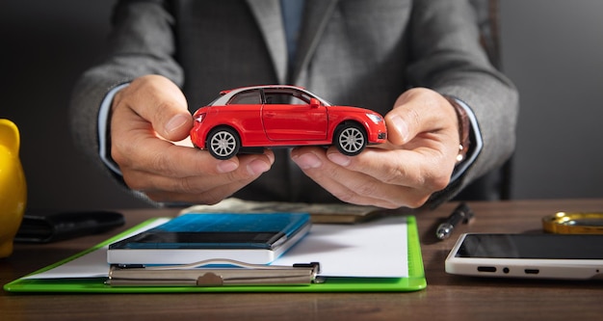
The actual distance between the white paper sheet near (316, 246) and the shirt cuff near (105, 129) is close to 0.194 m.
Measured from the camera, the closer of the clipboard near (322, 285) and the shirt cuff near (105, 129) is the clipboard.
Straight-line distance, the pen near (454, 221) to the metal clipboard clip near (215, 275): 0.223 m.
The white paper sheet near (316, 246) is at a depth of 0.636 m.
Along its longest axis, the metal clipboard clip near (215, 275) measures 0.113 m.
